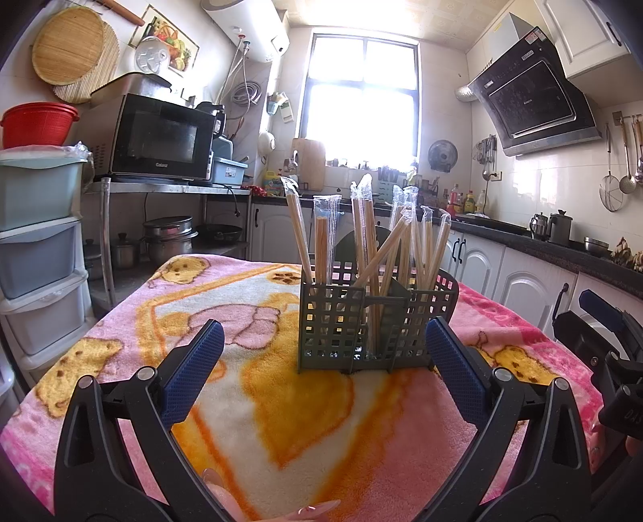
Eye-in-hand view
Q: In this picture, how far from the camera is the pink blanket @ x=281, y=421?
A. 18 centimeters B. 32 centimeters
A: A
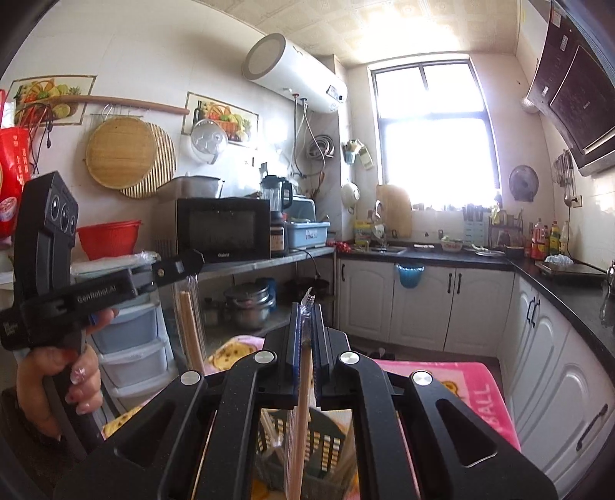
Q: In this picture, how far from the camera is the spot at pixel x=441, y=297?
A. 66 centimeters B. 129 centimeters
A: B
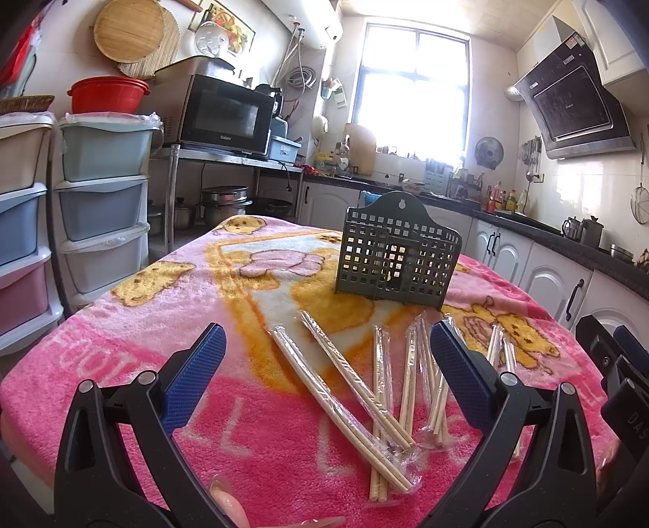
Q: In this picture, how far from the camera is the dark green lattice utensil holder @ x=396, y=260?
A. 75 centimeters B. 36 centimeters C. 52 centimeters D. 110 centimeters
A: B
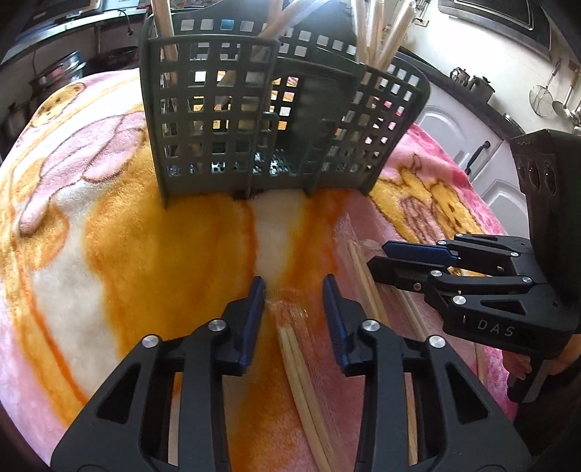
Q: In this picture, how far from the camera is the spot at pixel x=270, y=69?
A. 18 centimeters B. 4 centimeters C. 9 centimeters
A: C
